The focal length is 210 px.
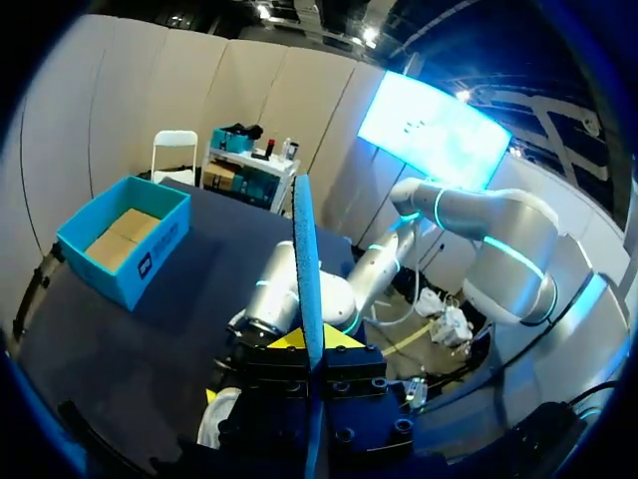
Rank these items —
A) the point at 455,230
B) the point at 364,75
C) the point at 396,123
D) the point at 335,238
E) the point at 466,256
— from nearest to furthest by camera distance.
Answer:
the point at 455,230
the point at 335,238
the point at 396,123
the point at 364,75
the point at 466,256

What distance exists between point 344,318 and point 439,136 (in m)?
1.413

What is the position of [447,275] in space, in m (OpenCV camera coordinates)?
(1.681, 0.408, 2.342)

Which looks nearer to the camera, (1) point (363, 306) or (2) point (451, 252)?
(1) point (363, 306)

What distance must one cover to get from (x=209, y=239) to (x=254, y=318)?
41.9 cm

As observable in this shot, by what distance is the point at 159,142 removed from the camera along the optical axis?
128.0cm

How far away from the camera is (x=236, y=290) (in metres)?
0.551

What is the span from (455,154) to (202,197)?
1520 mm

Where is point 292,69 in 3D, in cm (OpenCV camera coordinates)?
(-25.2, -178.3, 159.0)

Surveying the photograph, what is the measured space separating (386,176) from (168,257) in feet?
6.328

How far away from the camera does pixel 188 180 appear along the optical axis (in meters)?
1.542

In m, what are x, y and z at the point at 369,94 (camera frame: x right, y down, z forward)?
(0.484, -1.395, 1.556)

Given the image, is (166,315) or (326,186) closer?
(166,315)

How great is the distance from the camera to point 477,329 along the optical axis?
171.4cm

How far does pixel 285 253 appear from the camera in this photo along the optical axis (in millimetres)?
439

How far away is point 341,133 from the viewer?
1.826 metres

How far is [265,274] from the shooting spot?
1.364ft

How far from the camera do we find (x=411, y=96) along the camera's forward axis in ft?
3.756

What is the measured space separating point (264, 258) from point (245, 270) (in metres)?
0.093

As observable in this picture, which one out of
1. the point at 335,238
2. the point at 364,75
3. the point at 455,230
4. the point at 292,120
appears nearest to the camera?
the point at 455,230

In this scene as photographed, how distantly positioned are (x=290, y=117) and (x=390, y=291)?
2127 mm

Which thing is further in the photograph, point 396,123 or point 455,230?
point 396,123

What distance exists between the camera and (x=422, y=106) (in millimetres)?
1128
